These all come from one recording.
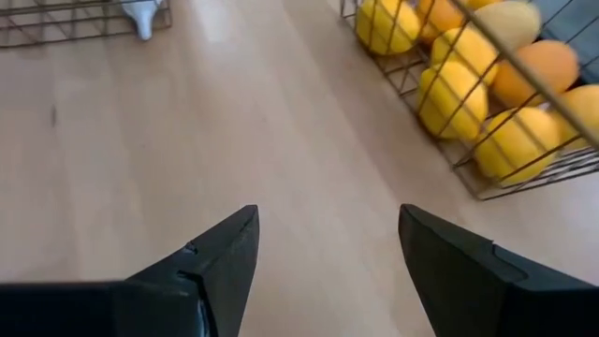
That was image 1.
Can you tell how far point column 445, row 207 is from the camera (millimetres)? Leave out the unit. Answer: 262
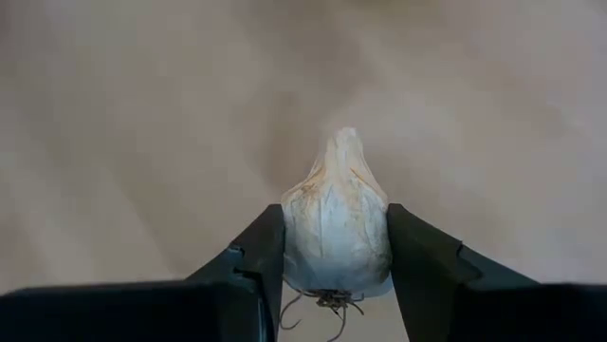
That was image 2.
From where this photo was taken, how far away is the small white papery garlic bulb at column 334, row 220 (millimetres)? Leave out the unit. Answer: 101
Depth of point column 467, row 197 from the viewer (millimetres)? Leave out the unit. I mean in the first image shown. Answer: 268
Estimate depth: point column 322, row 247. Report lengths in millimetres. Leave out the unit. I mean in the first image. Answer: 237
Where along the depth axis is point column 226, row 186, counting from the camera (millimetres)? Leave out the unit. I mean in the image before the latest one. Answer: 249
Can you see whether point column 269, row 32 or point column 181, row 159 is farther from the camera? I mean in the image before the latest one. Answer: point column 269, row 32
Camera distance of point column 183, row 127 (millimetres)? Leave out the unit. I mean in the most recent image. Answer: 224
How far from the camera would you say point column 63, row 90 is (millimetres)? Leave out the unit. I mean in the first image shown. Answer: 271
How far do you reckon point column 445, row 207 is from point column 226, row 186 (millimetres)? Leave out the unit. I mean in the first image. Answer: 188
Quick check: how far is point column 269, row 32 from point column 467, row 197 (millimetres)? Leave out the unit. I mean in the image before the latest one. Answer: 255
